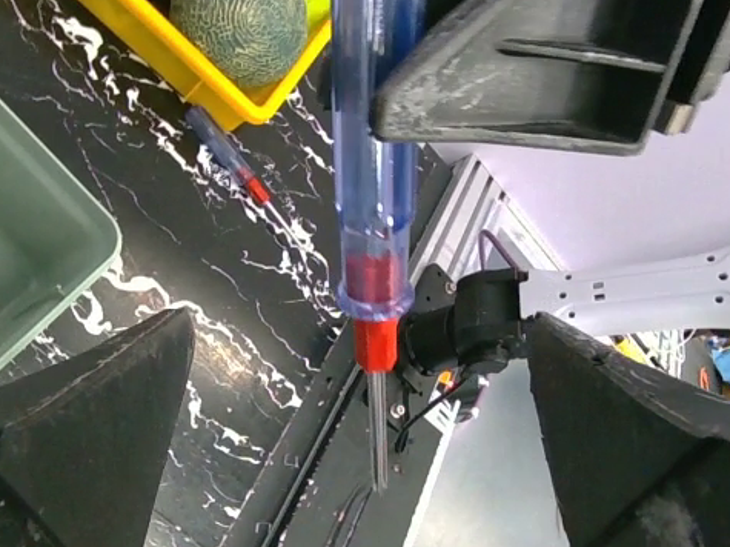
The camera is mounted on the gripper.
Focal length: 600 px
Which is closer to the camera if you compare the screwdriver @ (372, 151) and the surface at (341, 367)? That would be the screwdriver @ (372, 151).
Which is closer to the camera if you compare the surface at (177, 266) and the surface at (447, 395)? That would be the surface at (177, 266).
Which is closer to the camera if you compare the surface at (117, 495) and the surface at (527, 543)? That would be the surface at (117, 495).
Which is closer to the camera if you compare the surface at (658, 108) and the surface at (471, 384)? That would be the surface at (658, 108).
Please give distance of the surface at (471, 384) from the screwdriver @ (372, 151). ~57.0 centimetres
